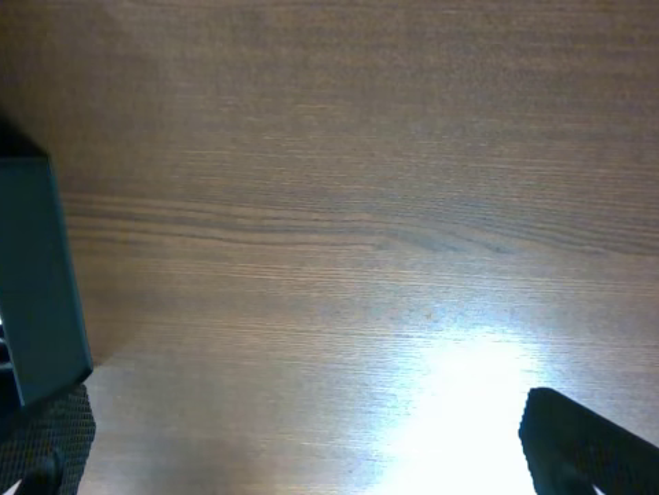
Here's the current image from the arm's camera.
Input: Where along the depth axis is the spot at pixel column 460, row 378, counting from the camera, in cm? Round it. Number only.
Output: 38
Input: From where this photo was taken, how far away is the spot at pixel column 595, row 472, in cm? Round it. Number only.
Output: 7
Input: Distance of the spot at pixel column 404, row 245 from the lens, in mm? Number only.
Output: 351
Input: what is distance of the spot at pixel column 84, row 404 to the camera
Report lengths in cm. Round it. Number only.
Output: 9
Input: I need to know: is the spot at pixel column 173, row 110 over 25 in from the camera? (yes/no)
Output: no
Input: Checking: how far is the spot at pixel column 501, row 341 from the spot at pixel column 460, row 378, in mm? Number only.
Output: 46
